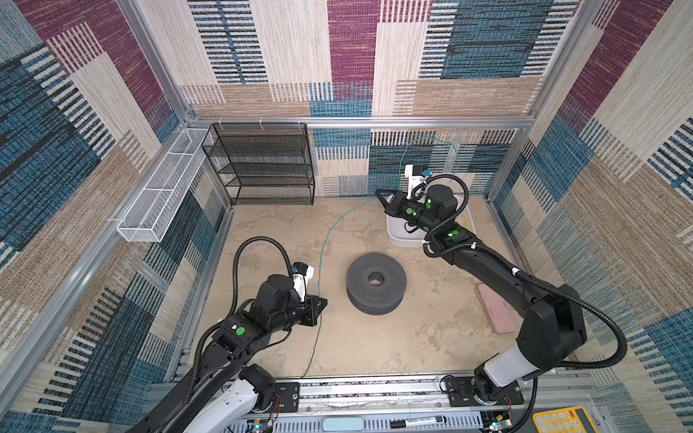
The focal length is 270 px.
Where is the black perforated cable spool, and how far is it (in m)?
(385, 298), 0.861 m
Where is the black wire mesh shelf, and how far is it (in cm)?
(255, 163), 112.7 cm
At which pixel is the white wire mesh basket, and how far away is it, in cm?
(142, 222), 70.2 cm
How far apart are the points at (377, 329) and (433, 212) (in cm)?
44.1
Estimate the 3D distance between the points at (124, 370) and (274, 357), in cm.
36.1
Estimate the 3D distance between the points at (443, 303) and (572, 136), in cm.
64.4
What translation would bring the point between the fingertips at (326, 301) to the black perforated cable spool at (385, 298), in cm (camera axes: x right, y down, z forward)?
17.5, 2.6, 12.8
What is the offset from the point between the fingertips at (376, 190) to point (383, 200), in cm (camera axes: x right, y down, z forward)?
1.6, 3.1, -2.6
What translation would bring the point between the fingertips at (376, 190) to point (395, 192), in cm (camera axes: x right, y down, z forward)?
4.3, 1.2, -5.4
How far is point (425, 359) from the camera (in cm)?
80.8
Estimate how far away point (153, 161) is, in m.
0.794
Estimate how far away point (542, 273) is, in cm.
95.8
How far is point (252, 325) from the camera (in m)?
0.521
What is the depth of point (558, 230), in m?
0.884
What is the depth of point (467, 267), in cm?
58.5
